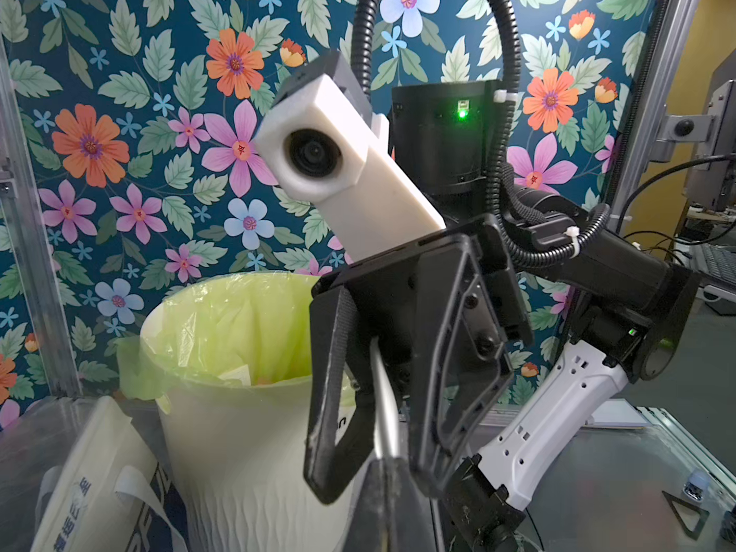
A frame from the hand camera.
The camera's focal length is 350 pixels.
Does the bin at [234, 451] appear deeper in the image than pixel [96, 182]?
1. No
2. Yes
1. No
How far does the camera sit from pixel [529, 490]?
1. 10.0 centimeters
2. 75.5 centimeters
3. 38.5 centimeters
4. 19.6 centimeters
3. 38.5 centimeters
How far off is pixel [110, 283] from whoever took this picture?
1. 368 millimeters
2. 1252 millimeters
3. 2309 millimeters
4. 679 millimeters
4. 679 millimeters
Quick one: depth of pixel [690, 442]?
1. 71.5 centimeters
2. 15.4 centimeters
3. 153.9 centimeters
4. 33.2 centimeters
1. 71.5 centimeters
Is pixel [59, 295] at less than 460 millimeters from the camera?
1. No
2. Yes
1. No
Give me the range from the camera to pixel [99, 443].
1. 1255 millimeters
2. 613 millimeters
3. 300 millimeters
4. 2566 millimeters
3. 300 millimeters
